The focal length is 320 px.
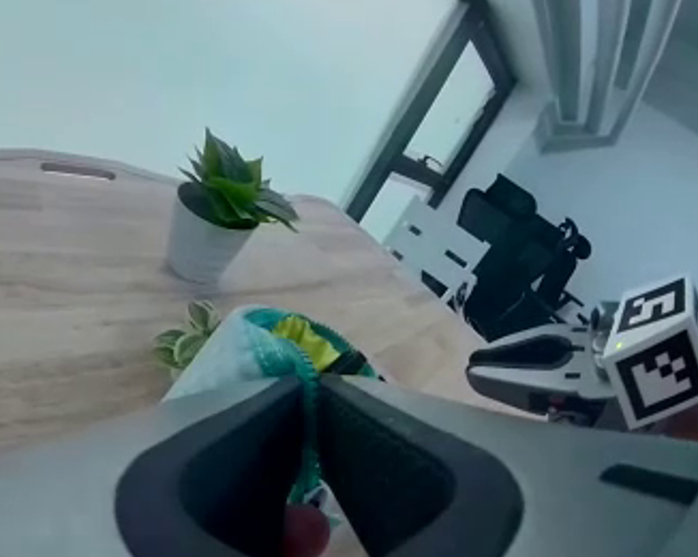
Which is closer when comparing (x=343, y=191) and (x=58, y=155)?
(x=58, y=155)

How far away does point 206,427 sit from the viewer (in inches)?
2.94

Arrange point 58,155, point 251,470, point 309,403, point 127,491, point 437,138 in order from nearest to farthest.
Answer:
point 127,491 → point 251,470 → point 309,403 → point 58,155 → point 437,138

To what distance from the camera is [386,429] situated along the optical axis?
81mm

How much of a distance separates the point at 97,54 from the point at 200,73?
0.286 meters

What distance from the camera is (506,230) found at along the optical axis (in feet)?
5.882

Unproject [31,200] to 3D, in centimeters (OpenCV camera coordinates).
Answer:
(-40.0, -8.4, 28.4)

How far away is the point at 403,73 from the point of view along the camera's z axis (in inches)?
49.83

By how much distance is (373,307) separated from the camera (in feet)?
1.930

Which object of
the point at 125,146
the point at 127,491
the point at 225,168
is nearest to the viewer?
the point at 127,491

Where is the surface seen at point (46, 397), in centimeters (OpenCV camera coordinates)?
(-22.3, 10.2, 18.1)

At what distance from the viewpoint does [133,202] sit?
414 millimetres

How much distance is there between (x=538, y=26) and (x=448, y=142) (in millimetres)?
878

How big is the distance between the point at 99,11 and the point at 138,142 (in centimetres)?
37.1

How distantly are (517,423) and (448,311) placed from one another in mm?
714

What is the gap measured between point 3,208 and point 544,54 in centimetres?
213.7

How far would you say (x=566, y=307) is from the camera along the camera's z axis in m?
2.569

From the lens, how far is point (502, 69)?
164.9cm

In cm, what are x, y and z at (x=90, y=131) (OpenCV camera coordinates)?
(-67.1, -36.7, 62.1)

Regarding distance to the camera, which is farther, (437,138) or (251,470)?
(437,138)

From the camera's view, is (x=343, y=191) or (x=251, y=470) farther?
(x=343, y=191)

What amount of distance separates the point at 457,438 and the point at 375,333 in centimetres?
45.3

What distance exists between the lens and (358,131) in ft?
4.411
